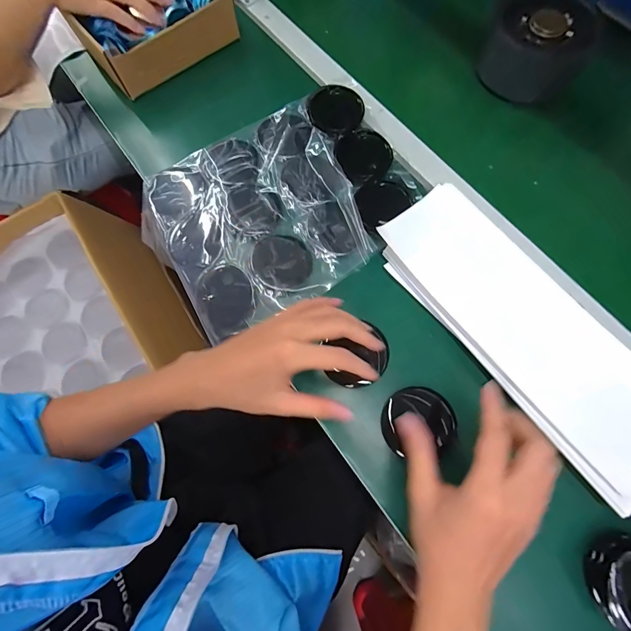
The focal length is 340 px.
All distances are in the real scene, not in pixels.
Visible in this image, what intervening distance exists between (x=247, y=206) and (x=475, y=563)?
0.430 metres

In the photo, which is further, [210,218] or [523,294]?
[210,218]

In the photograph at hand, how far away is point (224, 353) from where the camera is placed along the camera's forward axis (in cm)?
30.9

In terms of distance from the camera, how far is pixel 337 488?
1.587 ft

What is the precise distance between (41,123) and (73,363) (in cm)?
49.2

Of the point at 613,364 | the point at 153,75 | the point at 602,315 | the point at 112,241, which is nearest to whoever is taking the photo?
the point at 613,364

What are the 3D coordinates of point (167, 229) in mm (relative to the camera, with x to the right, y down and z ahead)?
(-197, -114, 451)

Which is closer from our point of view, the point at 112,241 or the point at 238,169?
the point at 238,169

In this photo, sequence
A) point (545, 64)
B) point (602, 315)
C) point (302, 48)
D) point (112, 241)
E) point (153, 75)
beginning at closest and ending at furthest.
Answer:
point (602, 315), point (545, 64), point (153, 75), point (302, 48), point (112, 241)

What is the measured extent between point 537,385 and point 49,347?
0.770 m

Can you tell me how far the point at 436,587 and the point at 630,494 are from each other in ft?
0.708

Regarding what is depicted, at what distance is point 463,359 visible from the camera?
40.4cm

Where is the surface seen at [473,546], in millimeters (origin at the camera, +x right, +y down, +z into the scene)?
(117, 170, 250)

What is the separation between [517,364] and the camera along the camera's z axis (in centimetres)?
38.7

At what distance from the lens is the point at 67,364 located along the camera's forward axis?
0.609 m

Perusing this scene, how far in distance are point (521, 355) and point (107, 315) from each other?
665 mm

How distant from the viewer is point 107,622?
263 millimetres

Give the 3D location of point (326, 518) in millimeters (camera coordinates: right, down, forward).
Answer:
(15, 273, 456)

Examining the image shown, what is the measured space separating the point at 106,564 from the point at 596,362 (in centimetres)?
48.2

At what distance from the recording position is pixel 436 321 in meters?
0.415

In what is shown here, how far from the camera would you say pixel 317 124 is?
1.575 feet

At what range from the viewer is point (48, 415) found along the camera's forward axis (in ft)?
1.096

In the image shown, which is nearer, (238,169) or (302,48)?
(238,169)
